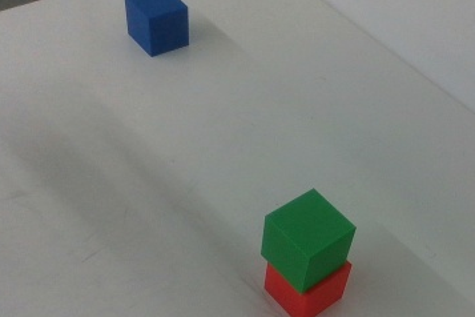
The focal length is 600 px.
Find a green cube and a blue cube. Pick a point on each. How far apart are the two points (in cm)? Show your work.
Green cube: pixel (308, 232), depth ≈ 45.0 cm
Blue cube: pixel (157, 36), depth ≈ 67.8 cm
Gap across the image ≈ 28.4 cm
Depth gap = 67.8 - 45.0 = 22.8 cm
Distance = sqrt(gap across the image^2 + depth gap^2) = sqrt(28.4^2 + 22.8^2) = 36.4 cm
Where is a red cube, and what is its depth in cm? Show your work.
Pixel: (305, 304)
Edges: (270, 294), (342, 292)
Size in pixels = sqrt((342 - 270)^2 + (294 - 292)^2) = 72 px
True size ≈ 6.2 cm
Distance from the camera = focal length * true size / size in pixels = 600 * 6.2 / 72 = 51.7 cm
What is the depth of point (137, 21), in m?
0.676
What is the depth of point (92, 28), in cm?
70.7
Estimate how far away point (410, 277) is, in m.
0.565
